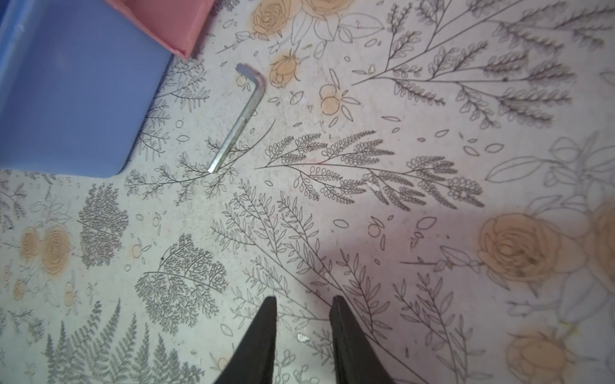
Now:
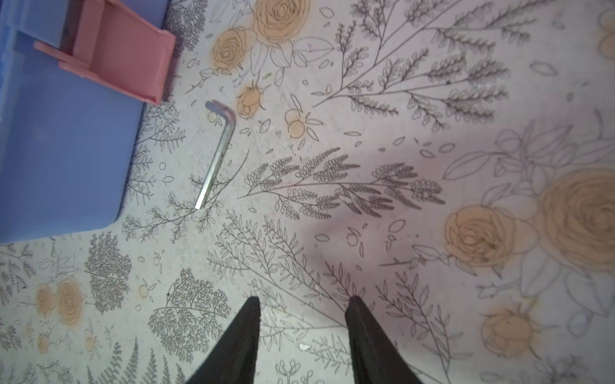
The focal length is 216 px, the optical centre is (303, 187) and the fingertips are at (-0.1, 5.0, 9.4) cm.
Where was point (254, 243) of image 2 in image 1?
[265, 218]
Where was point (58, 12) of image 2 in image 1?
out of view
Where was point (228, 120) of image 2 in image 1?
[258, 85]
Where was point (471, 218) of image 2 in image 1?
[512, 226]
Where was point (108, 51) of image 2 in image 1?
out of view
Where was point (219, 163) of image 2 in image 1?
[240, 129]
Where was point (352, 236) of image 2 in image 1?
[375, 226]
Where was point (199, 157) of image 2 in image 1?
[220, 120]
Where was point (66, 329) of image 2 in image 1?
[47, 279]
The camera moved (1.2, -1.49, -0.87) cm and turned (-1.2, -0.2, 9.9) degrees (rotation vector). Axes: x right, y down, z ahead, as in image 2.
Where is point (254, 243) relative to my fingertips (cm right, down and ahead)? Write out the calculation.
Same point in image 1: (265, 218)
Lens distortion: small, but non-square pixels can throw off triangulation
Depth by eye ≈ 13.5 cm
Right of the camera ≈ -3.1 cm
Down from the camera ≈ 3.3 cm
From the fingertips = (right, down, depth) - fingertips = (-3.1, 3.3, 13.5) - (-0.1, 5.0, 9.4) = (-3.0, -1.7, 4.1) cm
Between the fingers? no
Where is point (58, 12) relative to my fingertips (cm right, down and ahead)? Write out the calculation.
Same point in image 1: out of view, so can't triangulate
Depth by eye ≈ 10.9 cm
Right of the camera ≈ -12.4 cm
Down from the camera ≈ -8.3 cm
From the fingertips = (right, down, depth) - fingertips = (-12.4, -8.3, 10.9) - (-0.1, 5.0, 9.4) = (-12.3, -13.3, 1.5) cm
Between the fingers? no
